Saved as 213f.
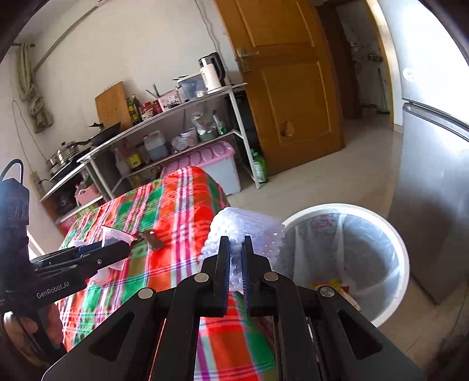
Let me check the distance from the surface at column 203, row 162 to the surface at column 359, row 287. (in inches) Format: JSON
{"result_in": 41.2}
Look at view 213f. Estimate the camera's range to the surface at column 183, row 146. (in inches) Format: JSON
{"result_in": 49.7}
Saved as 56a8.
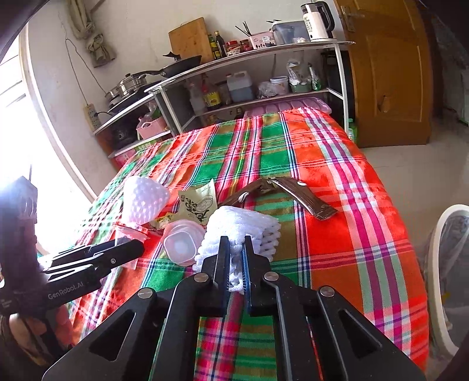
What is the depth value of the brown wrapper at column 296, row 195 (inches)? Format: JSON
{"result_in": 6.9}
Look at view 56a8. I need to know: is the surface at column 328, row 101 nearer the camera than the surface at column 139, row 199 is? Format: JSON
{"result": false}
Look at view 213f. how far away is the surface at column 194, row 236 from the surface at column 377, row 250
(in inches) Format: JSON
{"result_in": 13.0}
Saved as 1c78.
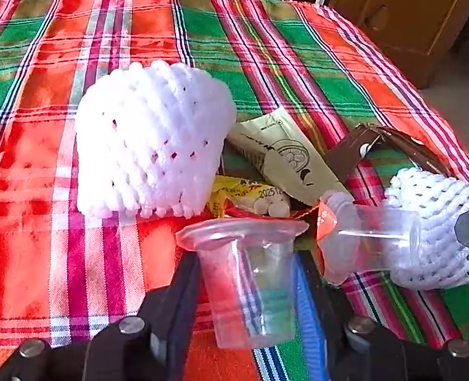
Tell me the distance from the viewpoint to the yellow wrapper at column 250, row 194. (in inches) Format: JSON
{"result_in": 6.2}
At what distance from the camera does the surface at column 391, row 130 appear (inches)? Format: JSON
{"result_in": 9.4}
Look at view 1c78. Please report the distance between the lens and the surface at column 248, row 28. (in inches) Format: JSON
{"result_in": 12.8}
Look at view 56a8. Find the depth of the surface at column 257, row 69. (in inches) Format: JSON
{"result_in": 41.1}
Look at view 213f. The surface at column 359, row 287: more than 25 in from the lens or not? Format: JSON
{"result": false}
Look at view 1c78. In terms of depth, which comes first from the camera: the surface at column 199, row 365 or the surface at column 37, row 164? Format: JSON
{"result": "surface at column 199, row 365"}
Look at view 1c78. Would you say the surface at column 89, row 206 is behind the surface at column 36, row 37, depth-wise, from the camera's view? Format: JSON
{"result": false}
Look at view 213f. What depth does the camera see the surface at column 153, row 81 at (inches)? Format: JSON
{"result_in": 43.7}
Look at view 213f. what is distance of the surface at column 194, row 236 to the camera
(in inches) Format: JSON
{"result_in": 11.1}
